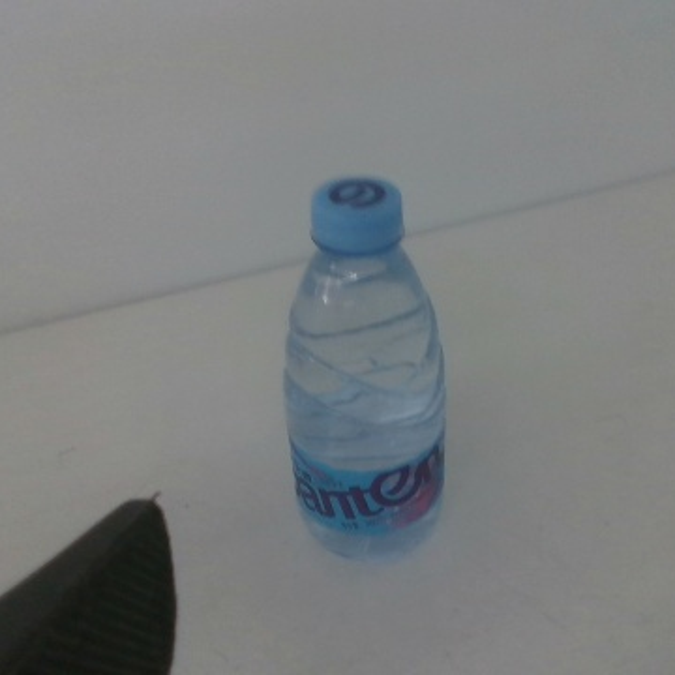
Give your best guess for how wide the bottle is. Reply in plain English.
That'd be about 6.5cm.
